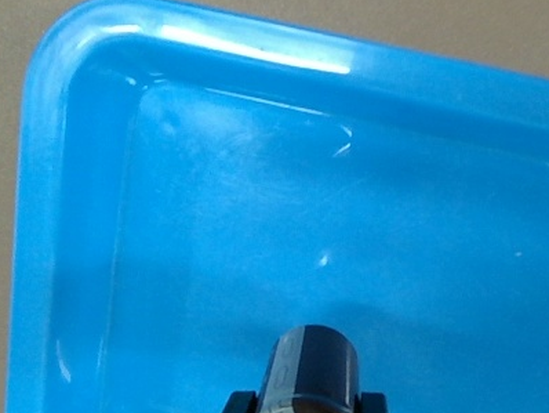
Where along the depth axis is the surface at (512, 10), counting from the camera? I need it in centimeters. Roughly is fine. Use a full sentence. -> The camera's distance to the surface at (512, 10) comes out to 18 cm.
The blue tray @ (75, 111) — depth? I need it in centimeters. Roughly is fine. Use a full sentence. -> The camera is separated from the blue tray @ (75, 111) by 18 cm.
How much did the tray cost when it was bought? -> I can't tell the tray's price from this photo.
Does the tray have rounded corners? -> Yes, the corner in view is rounded.
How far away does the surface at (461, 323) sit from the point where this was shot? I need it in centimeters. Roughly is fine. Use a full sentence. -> The photo places the surface at (461, 323) at a depth of 20 cm.
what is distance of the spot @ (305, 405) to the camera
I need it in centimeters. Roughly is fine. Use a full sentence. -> The depth at the spot @ (305, 405) is 13 cm.
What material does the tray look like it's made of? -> It seems to be made of shiny plastic.
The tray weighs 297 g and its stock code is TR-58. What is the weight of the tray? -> 297 g
